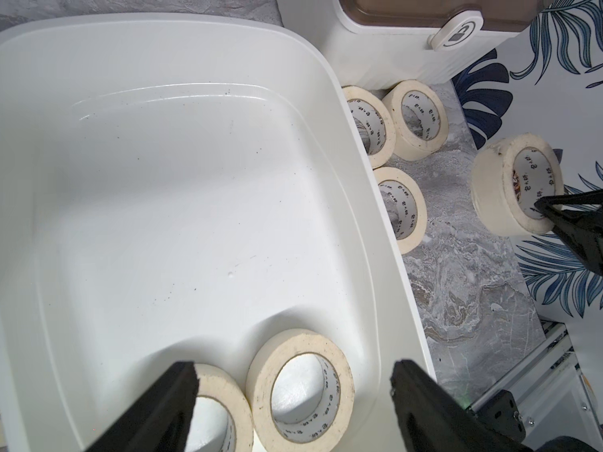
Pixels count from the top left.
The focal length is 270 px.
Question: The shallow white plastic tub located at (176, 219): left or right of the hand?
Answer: Confirmed: left.

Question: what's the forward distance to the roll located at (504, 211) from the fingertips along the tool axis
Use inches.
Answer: 9.2in more.

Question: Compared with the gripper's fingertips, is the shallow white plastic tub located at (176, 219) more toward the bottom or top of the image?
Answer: The shallow white plastic tub located at (176, 219) is closer to the top edge than the gripper's fingertips.

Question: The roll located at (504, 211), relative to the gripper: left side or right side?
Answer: Right, I think.

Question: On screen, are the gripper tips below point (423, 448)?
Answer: No.

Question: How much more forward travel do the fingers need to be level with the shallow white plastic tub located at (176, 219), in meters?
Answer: Still 0.208m.

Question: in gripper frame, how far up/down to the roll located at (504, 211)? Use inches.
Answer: You'd move 1.7in down.

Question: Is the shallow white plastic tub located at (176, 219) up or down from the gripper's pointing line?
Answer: Go down.

